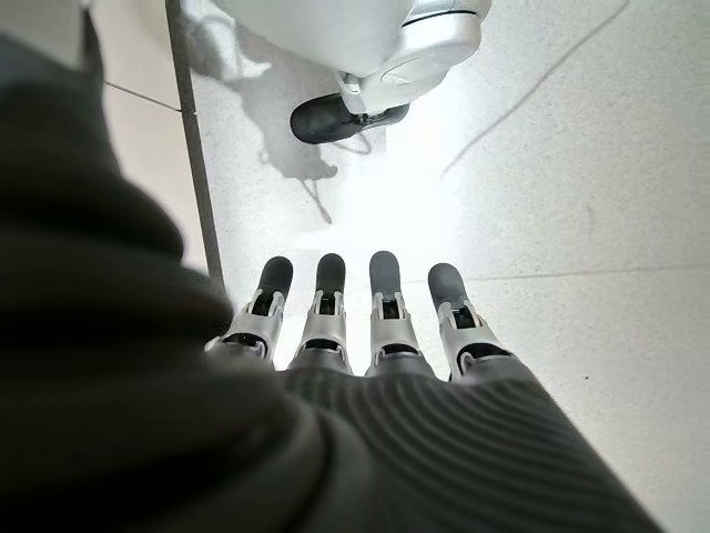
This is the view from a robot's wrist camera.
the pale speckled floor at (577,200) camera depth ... 524 millimeters.
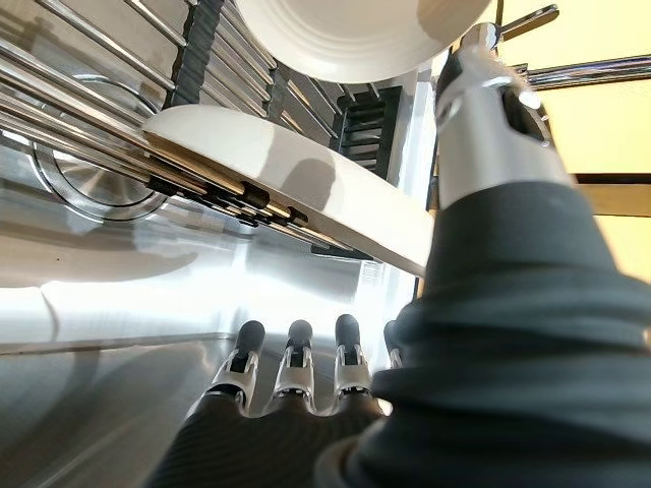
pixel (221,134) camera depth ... 109 millimeters.
